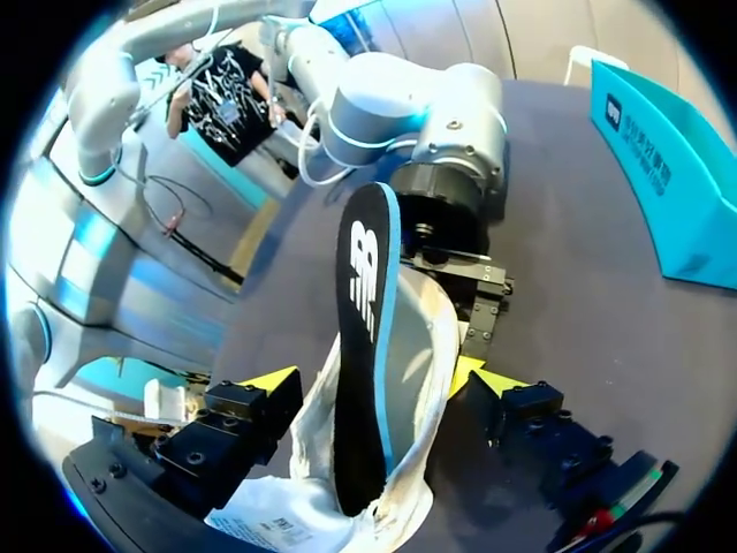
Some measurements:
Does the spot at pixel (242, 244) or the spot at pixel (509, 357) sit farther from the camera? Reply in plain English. Of the spot at pixel (242, 244) and the spot at pixel (509, 357), the one farther from the camera is the spot at pixel (242, 244).
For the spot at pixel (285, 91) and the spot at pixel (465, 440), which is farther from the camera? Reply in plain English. Of the spot at pixel (285, 91) and the spot at pixel (465, 440), the one sitting further away is the spot at pixel (285, 91).
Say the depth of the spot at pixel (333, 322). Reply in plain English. Seen from the camera, the spot at pixel (333, 322) lies at a depth of 28.1 centimeters.
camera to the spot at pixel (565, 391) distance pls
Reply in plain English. From the viewpoint of this photo, the spot at pixel (565, 391) is 15.5 centimeters away.
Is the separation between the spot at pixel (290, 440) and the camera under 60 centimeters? Yes.
